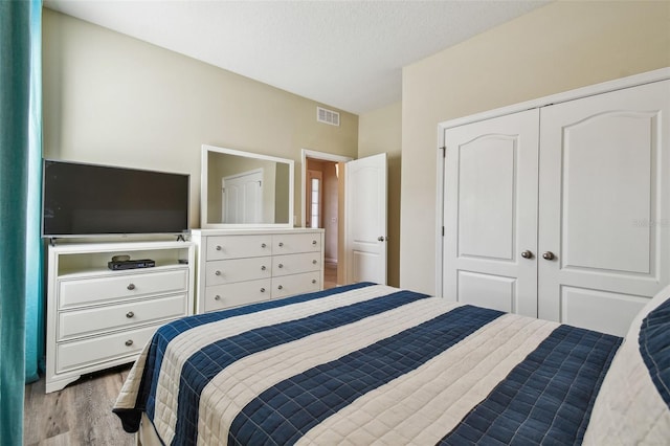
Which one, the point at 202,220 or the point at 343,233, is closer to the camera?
the point at 202,220

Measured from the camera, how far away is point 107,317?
7.06 ft

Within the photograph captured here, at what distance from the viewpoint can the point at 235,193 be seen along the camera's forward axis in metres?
3.25

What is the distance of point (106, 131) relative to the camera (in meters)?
2.51

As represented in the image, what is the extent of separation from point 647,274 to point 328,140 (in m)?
3.42

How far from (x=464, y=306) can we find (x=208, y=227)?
8.16 ft

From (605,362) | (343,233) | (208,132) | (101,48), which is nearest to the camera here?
(605,362)

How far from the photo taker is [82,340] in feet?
6.79

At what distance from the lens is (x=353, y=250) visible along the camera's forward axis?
4.17 meters

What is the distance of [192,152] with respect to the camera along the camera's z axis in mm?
2979

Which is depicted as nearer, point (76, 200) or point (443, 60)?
point (76, 200)

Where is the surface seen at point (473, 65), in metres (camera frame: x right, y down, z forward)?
(1.18, -1.34, 2.55)

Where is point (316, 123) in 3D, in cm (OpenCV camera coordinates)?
(-25, -135, 404)

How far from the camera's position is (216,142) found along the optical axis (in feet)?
10.3

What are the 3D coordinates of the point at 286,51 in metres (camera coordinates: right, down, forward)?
(-0.46, -1.61, 2.82)

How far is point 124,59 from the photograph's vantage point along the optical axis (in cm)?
259

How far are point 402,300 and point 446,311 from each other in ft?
0.81

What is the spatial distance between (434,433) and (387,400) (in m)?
0.14

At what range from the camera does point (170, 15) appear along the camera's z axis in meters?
2.32

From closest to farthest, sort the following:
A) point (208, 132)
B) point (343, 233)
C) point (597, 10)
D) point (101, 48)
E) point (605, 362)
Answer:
point (605, 362) < point (597, 10) < point (101, 48) < point (208, 132) < point (343, 233)

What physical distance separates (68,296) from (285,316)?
170cm

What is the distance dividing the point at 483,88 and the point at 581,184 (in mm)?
1075

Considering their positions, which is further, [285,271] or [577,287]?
[285,271]
